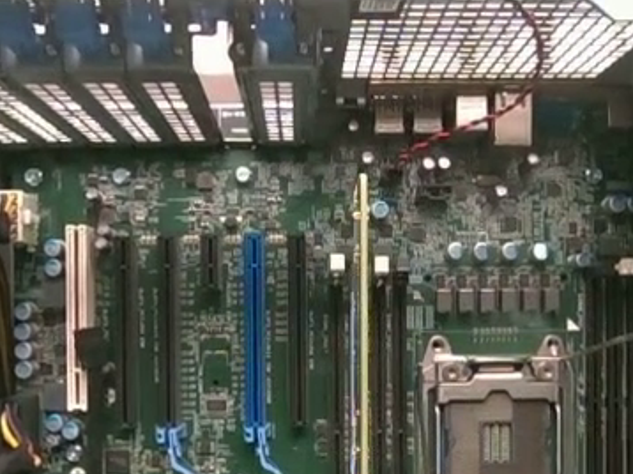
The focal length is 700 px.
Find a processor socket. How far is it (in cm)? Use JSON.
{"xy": [495, 428], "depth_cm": 33.6}
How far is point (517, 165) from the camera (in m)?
0.338
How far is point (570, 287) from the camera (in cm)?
34.0
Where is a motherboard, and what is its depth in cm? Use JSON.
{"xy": [218, 271], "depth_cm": 32.6}
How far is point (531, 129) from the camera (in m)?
0.337
